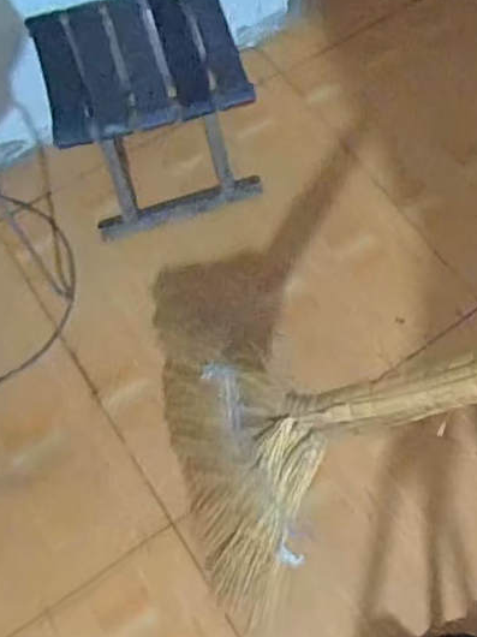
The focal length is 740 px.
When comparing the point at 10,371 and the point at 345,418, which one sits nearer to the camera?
the point at 345,418

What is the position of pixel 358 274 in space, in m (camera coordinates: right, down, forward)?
(0.213, -0.079, 1.286)

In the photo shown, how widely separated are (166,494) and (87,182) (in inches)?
22.39

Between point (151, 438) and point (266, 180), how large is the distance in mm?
502

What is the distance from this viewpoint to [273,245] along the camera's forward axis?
1356 millimetres

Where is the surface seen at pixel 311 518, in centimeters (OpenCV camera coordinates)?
(11.3, 29.2, 112.6)

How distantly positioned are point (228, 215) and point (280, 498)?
634mm

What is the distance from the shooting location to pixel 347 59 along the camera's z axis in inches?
57.70

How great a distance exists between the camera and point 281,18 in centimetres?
144.7

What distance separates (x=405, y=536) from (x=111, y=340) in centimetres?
56.7

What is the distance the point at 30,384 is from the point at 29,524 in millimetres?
216

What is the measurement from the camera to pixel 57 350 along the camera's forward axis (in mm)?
1268

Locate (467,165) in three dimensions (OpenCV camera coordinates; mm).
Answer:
(443, -297, 1377)

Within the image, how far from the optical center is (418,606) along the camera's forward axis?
1081 millimetres

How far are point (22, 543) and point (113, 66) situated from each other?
28.39 inches

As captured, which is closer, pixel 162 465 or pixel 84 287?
pixel 162 465

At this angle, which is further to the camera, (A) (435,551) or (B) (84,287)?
(B) (84,287)

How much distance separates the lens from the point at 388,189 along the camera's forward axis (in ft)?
4.435

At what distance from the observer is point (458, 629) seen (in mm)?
1058

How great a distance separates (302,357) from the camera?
123.1cm

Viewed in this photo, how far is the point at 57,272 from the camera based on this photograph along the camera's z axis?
4.296 feet

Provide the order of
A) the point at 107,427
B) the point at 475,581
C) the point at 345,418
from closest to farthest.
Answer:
the point at 345,418 → the point at 475,581 → the point at 107,427

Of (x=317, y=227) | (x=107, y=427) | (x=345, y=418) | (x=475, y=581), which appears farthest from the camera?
(x=317, y=227)
